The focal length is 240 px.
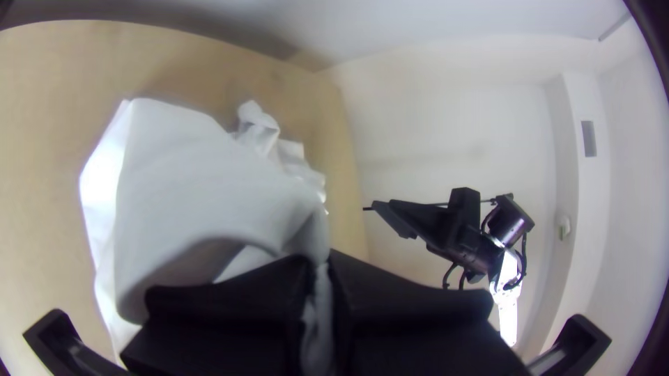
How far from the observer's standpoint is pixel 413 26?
0.599 metres

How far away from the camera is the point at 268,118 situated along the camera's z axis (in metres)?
0.330

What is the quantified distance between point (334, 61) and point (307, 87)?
0.490m

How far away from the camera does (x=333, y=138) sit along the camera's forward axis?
0.579m

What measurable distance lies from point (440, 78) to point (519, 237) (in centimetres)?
99.3

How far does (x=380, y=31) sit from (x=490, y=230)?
685 mm

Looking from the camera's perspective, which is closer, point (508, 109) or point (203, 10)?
point (203, 10)

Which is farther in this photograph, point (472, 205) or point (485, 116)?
point (485, 116)

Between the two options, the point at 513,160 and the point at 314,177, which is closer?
the point at 314,177

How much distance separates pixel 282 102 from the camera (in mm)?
416

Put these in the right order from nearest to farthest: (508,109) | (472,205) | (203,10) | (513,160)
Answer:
1. (472,205)
2. (203,10)
3. (508,109)
4. (513,160)

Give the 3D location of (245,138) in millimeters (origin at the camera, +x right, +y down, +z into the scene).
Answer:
(-99, -75, 317)

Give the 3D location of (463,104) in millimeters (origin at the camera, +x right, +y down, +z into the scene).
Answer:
(851, -516, 1143)

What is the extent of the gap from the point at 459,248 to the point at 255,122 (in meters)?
0.319

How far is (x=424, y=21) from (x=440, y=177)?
121.2 centimetres

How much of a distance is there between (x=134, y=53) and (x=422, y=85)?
1.195 metres

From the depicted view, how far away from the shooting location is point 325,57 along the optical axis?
2.691ft

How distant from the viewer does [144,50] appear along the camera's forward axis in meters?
0.189

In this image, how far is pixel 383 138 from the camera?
1.428m

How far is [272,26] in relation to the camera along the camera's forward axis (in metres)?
0.532

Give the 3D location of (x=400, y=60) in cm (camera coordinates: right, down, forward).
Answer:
(36.0, -57.4, 88.9)

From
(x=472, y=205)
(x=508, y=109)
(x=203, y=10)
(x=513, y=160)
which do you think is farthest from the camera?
(x=513, y=160)

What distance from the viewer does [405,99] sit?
115.7 centimetres
